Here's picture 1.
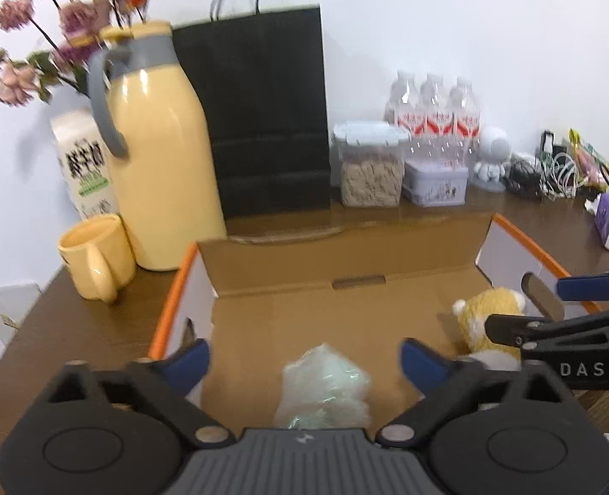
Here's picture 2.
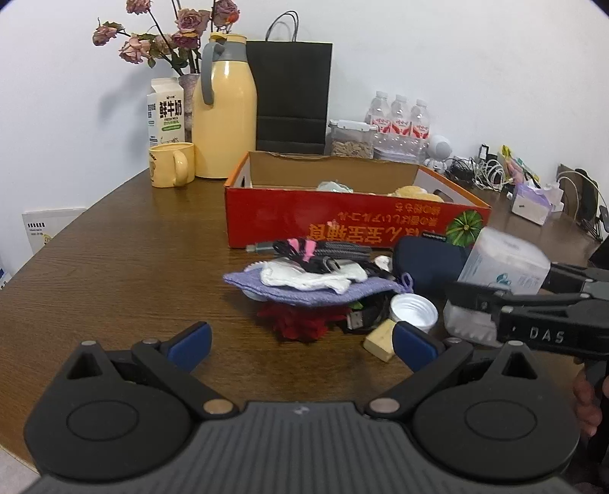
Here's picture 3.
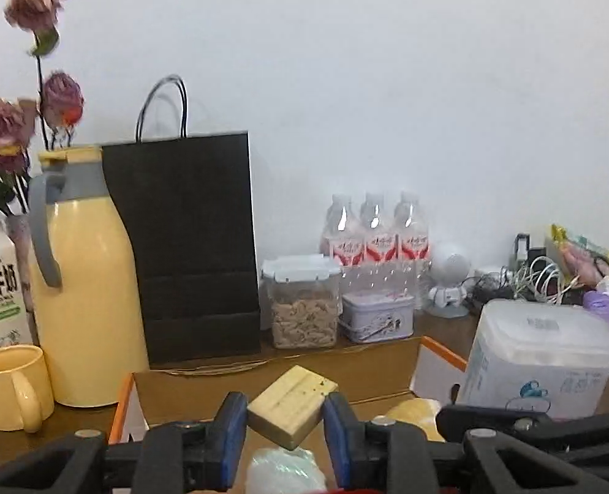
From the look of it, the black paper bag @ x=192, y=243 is 0.642m from the camera.
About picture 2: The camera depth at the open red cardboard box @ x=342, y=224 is 0.300m.
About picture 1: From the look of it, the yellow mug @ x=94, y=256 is 0.297m from the camera.
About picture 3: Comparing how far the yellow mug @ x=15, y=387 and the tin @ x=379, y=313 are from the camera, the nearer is the yellow mug.
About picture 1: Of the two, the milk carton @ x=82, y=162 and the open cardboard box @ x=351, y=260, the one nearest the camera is the open cardboard box.
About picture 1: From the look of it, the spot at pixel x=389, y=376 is 0.233m from the camera.
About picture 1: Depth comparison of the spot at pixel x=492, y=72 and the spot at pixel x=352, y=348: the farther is the spot at pixel x=492, y=72.
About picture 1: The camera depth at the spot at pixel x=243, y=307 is 0.312m.
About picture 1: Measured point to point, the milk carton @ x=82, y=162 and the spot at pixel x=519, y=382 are 0.527m apart.
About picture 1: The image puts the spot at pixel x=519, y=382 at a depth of 0.071m.
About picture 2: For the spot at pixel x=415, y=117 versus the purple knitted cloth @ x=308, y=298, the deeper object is the spot at pixel x=415, y=117.
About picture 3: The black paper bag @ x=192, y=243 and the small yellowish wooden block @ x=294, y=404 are 0.520m apart.
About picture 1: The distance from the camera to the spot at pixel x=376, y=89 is 0.533m.
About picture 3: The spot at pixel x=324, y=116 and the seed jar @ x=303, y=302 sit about 0.326m from each other.
